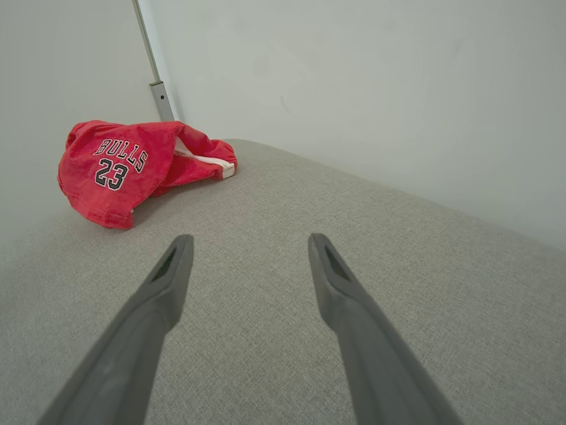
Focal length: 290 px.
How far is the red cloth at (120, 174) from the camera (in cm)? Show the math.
Physical size ~ 20.4 cm
Endpoints: (58, 173), (229, 176)
Size in pixels = sqrt((229 - 58)**2 + (176 - 173)**2) = 171 px
Distance from the camera = focal length * physical size / size in pixels = 290 * 20.4 / 171 = 34.6 cm
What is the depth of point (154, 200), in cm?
37.7
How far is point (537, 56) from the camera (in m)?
0.296
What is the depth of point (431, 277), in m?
0.231
